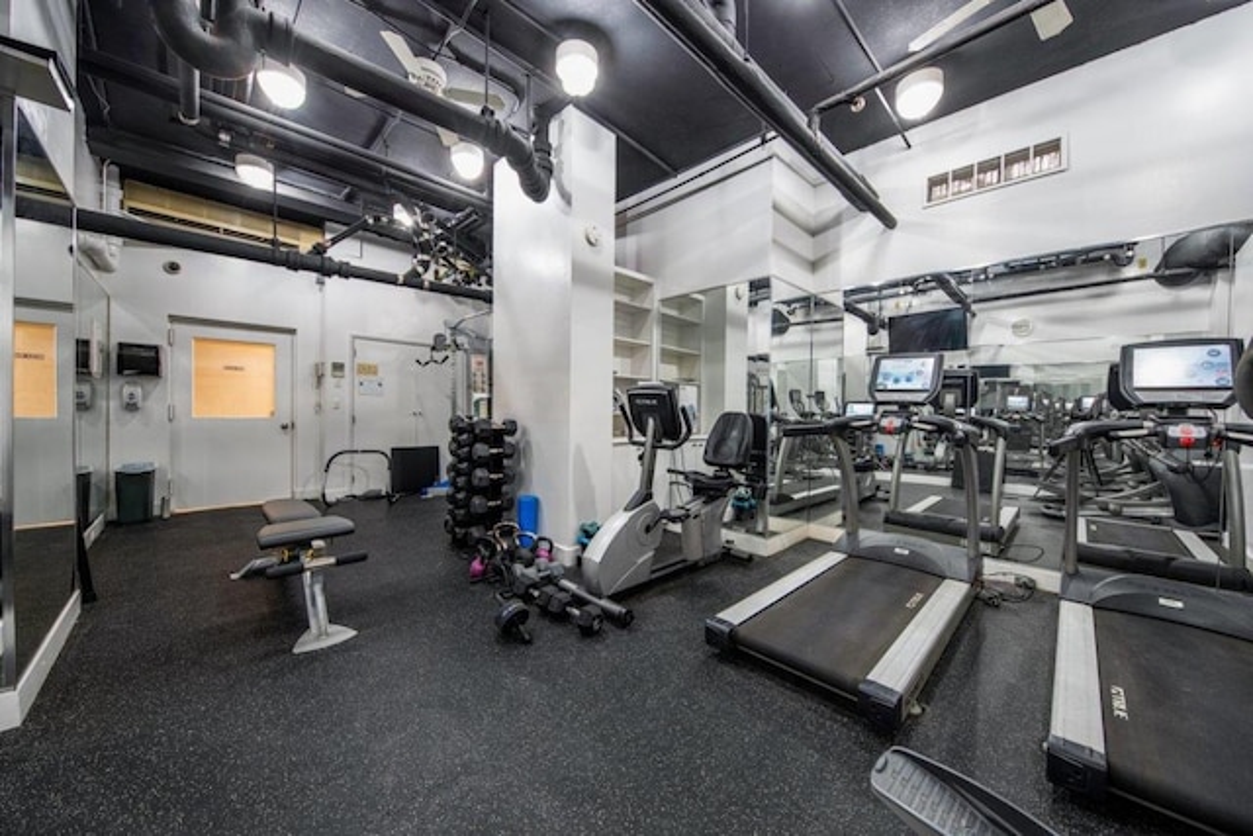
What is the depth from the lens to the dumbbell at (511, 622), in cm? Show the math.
Opposite edges: (514, 600), (514, 642)
Physical size parallel to the image plane ≈ 23.1 cm
Size in pixels = 642 - 600 = 42 px
Focal length ≈ 450 px
Depth = focal length * physical size / size in pixels = 450 * 23.1 / 42 = 247.5 cm
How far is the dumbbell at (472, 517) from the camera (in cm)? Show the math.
Opposite edges: (445, 517), (493, 517)
Physical size parallel to the image plane ≈ 41.8 cm
Size in pixels = 493 - 445 = 48 px
Depth = focal length * physical size / size in pixels = 450 * 41.8 / 48 = 391.9 cm
